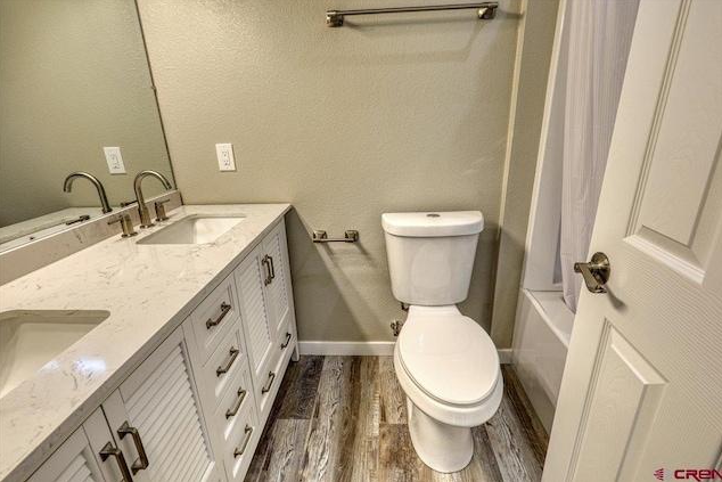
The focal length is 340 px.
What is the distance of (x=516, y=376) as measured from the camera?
5.63 feet

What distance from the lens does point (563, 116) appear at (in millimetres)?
1347

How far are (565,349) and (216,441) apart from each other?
1.21 m

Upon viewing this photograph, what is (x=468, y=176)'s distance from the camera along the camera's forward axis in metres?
1.53

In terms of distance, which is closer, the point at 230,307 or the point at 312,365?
the point at 230,307

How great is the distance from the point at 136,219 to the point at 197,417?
919 mm

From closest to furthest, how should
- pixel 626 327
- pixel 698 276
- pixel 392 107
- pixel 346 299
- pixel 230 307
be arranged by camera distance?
1. pixel 698 276
2. pixel 626 327
3. pixel 230 307
4. pixel 392 107
5. pixel 346 299

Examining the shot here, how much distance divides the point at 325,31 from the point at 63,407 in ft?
4.73

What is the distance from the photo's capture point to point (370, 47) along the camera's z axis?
1.38 meters

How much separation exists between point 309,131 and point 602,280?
1231 mm

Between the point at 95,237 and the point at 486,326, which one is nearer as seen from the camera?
the point at 95,237

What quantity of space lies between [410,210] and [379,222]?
16 cm

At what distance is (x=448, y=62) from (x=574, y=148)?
60cm

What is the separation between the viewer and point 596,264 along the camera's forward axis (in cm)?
73

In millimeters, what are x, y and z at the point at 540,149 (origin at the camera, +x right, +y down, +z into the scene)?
(761, -387, 1430)

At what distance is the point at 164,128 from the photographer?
1.55 meters

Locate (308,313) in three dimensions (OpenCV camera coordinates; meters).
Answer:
(-0.29, 0.40, 1.84)

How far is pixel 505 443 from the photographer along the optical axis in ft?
4.50

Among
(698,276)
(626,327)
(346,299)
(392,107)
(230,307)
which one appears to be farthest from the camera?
(346,299)

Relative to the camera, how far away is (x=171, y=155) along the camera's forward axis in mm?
1589

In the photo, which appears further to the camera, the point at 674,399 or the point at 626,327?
the point at 626,327

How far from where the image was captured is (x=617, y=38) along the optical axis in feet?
3.33

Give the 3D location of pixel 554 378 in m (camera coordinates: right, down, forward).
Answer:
(0.76, 0.54, 1.33)
